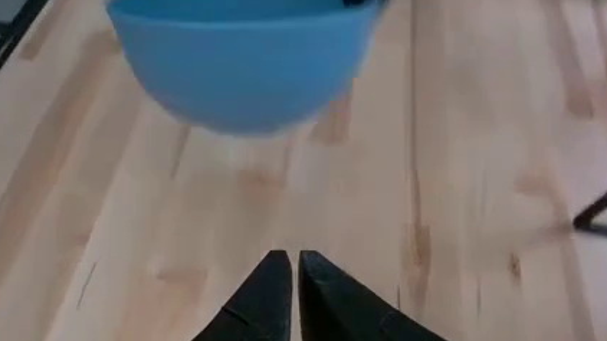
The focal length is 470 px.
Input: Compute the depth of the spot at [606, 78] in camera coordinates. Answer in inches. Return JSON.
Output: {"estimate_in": 19.2}
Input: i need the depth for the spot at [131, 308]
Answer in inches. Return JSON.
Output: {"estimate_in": 11.6}
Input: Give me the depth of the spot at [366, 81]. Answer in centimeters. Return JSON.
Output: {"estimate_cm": 44.7}
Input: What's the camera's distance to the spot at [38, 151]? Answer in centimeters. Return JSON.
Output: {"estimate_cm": 35.7}
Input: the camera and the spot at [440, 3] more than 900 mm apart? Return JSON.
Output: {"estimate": false}
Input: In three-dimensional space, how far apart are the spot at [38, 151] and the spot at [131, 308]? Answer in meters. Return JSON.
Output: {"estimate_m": 0.158}
